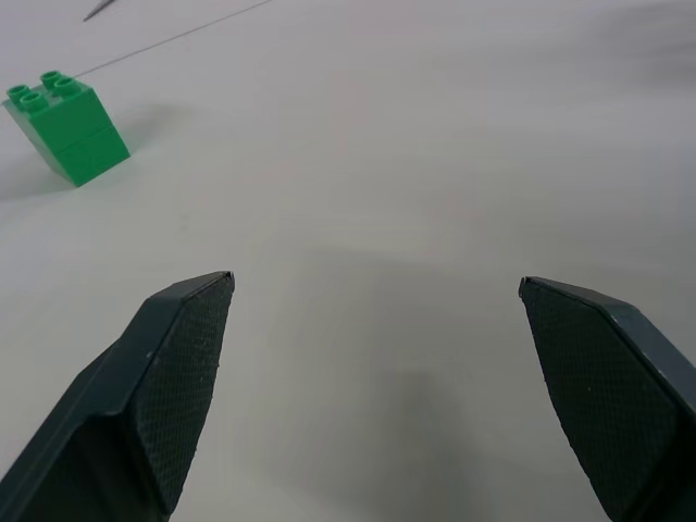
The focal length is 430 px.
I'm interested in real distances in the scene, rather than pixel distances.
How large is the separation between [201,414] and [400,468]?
0.056 m

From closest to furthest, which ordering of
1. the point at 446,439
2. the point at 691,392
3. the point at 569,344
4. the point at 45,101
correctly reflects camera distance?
the point at 691,392
the point at 569,344
the point at 446,439
the point at 45,101

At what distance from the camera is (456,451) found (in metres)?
0.109

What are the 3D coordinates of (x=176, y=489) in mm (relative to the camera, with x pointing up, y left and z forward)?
(-37, 28, 70)

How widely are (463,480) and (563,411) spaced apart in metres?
0.036

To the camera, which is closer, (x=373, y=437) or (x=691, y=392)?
(x=691, y=392)

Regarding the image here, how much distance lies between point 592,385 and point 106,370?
77 mm

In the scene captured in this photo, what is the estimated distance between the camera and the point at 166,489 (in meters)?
0.066

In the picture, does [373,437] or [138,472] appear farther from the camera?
[373,437]

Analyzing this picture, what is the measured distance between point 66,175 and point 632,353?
262 millimetres

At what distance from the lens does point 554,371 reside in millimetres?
86

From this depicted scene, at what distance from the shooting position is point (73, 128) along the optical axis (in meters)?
0.219

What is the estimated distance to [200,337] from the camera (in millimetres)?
79

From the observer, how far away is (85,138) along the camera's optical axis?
0.738 ft

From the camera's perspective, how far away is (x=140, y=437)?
5.8 centimetres

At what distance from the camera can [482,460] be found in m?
0.105

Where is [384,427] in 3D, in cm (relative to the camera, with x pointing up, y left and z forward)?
(-4.5, -1.0, 11.7)

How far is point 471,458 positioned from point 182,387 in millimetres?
74

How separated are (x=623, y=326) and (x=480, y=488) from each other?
5.5 centimetres

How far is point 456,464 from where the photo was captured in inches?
4.18

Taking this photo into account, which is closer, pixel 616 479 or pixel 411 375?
pixel 616 479

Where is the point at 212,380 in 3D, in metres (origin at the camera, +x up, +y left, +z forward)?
(-0.024, 0.028, 0.088)

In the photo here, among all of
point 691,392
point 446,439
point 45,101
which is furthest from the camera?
point 45,101
